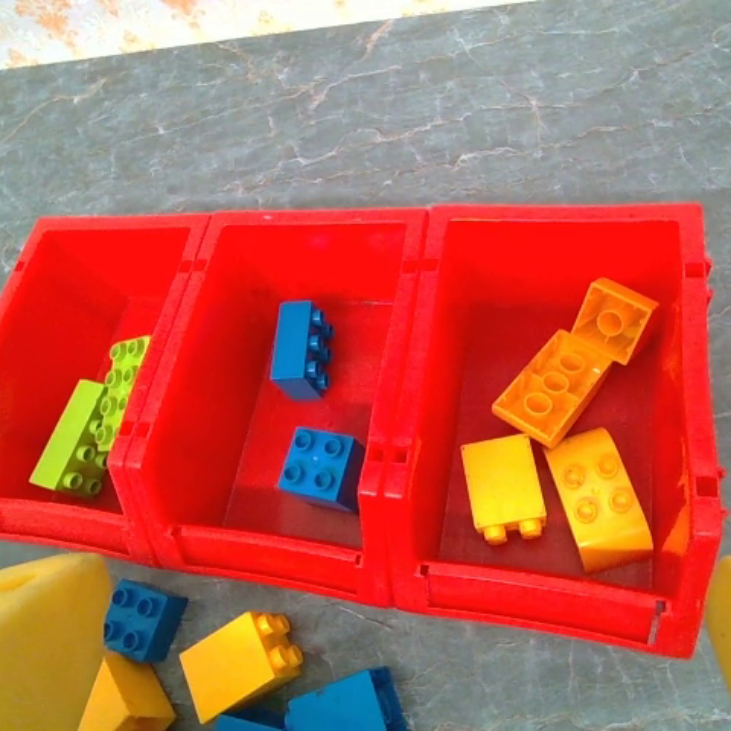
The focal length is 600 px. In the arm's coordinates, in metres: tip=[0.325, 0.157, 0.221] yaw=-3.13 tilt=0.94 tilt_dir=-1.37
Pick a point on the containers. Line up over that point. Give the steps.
Containers: pixel (555, 221)
Going straight down, the gripper lands at: (518, 629)
Error right in the picture ≈ 0.035 m
Error up in the picture ≈ 0.165 m
Picture right, in the arm's axes = (cos(yaw), sin(yaw)) = (cos(-3.13), sin(-3.13)) = (-1.000, -0.012)
Picture up, in the arm's axes = (-sin(yaw), cos(yaw)) = (0.012, -1.000)
Move = error right * picture right + error up * picture up = 0.035 * (-1.000, -0.012) + 0.165 * (0.012, -1.000) = (-0.033, -0.165) m
Target = tip + move = (0.325, 0.157) + (-0.033, -0.165) = (0.292, -0.008) m
Length of the move = sqrt((-0.033)^2 + (-0.165)^2) = 0.168 m
Lined up before moving (within 0.02 m)? 0.168 >= 0.02, so no
